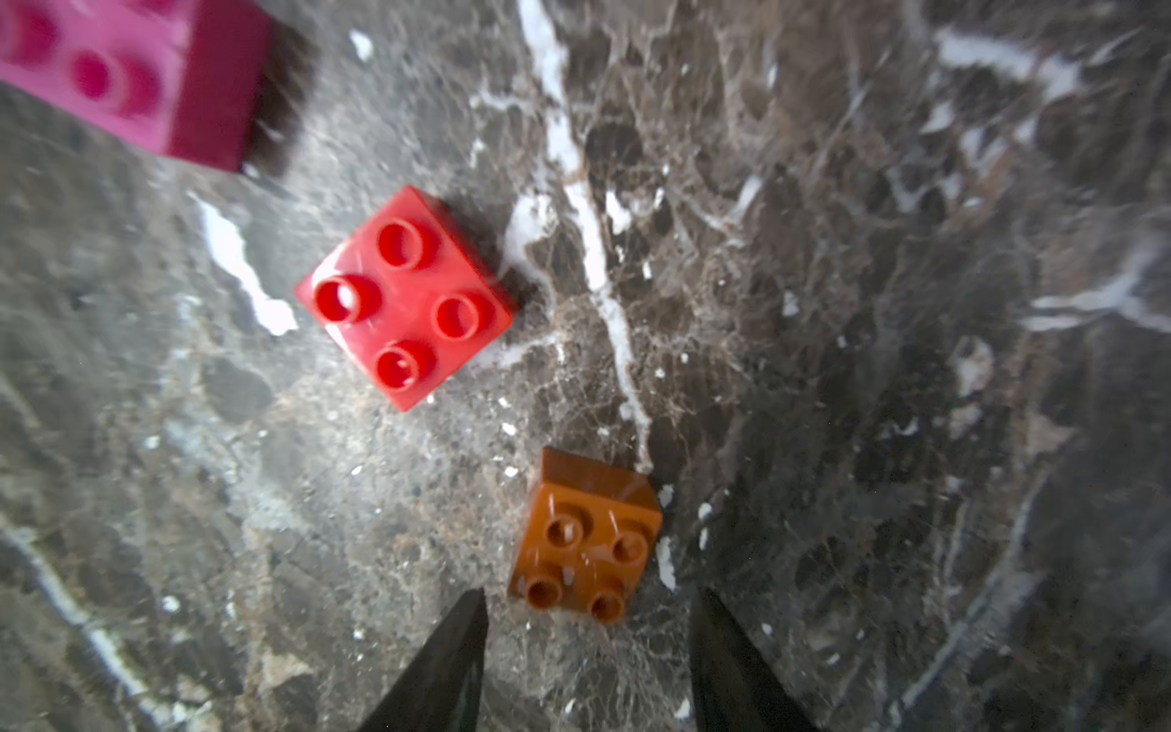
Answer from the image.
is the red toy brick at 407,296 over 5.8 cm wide no
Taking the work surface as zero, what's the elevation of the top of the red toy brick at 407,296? about 2.3 cm
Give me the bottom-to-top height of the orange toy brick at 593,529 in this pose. about 2.5 cm
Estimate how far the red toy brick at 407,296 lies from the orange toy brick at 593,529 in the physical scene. about 6.4 cm
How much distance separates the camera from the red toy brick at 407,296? about 8.4 cm
